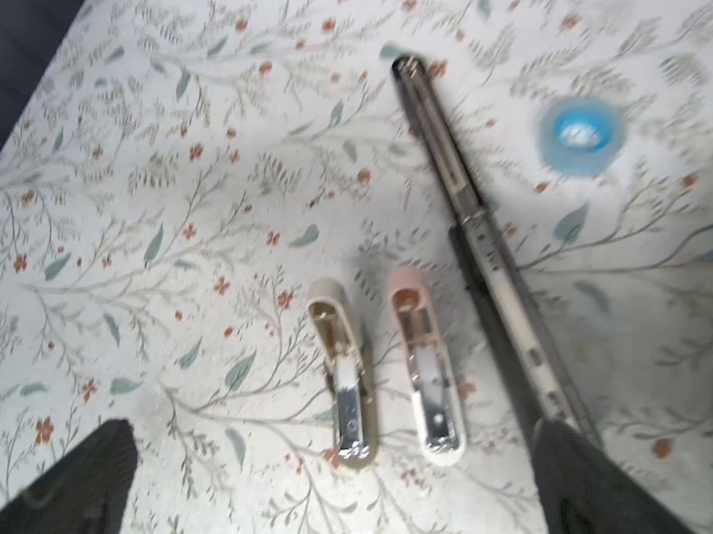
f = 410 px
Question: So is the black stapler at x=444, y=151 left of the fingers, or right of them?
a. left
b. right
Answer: b

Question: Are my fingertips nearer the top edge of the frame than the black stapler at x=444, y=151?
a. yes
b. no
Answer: b

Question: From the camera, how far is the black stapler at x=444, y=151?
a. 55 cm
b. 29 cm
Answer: b

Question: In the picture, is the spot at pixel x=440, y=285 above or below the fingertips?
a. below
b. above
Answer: b

